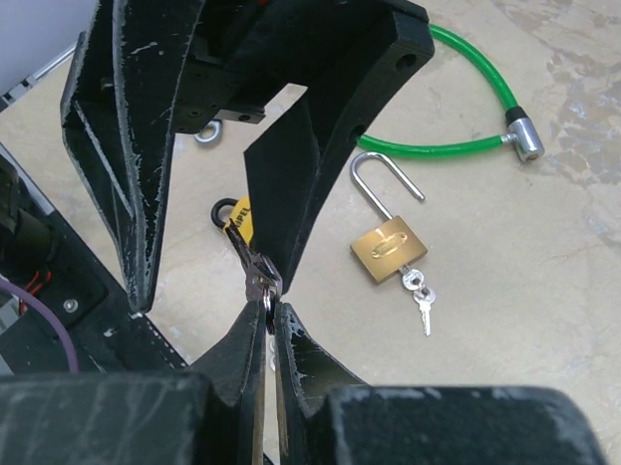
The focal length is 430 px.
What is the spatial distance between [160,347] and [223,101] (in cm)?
29.4

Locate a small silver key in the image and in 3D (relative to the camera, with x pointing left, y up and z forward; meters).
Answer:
(259, 282), at (0.018, -0.018, 0.151)

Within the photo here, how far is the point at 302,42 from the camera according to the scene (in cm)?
14.9

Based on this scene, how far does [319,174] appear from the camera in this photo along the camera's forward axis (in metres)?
0.168

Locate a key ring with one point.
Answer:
(419, 291)

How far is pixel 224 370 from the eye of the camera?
8.2 cm

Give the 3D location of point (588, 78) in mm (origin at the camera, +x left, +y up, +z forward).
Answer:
(-297, 166, 487)

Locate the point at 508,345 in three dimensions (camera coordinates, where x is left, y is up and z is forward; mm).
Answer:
(-169, -97, 381)

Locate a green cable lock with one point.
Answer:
(469, 144)

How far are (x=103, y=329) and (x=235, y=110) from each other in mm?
314

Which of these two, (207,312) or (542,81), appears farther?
(542,81)

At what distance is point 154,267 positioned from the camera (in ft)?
0.483

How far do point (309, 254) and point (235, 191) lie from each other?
4.26 inches

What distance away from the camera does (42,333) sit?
40.4cm

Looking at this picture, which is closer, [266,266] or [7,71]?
[266,266]

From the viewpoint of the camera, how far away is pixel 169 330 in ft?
1.330

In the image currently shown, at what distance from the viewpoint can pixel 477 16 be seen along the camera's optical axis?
53.5 centimetres

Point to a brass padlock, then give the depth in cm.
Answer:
(388,249), 40.7 cm

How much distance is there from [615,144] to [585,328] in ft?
0.638

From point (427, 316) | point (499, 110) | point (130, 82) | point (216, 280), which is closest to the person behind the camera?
point (130, 82)

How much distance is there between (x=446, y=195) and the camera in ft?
1.452
